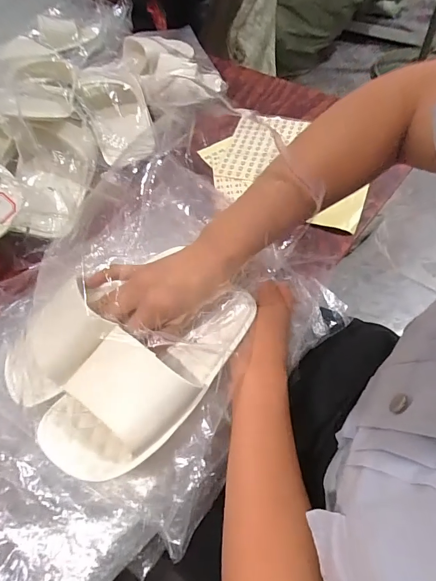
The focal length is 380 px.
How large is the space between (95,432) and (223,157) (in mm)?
466

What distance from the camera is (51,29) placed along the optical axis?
0.775 meters

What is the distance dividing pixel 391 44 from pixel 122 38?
212.2cm

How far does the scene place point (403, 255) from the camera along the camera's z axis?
133.0 cm

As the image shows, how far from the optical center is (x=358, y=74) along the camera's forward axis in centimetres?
207.5

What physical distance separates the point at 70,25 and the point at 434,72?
792mm

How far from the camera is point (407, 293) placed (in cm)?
126.1

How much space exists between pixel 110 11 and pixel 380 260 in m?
1.069

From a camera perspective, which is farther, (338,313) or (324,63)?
(324,63)

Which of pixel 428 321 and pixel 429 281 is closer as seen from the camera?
pixel 428 321

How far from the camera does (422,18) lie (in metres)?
2.012

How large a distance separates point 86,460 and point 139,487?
2.82 inches

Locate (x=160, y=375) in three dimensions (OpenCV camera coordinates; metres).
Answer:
(-0.049, 0.072, 0.317)

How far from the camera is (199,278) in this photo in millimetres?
348

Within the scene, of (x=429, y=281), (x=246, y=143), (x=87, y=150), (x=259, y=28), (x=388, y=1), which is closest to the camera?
(x=87, y=150)

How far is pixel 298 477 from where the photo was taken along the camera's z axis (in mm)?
317

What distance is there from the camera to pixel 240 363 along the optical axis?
37.1 centimetres

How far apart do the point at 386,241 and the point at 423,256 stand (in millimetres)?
136

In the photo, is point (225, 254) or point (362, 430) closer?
point (362, 430)

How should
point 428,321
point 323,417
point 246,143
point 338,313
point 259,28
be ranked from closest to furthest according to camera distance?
point 428,321
point 338,313
point 323,417
point 246,143
point 259,28

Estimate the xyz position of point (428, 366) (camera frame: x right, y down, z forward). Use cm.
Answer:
(13.7, 4.9, 24.4)

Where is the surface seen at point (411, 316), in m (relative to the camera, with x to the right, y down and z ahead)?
(0.634, 0.084, 1.227)

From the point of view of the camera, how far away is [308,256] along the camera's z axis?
0.511 metres
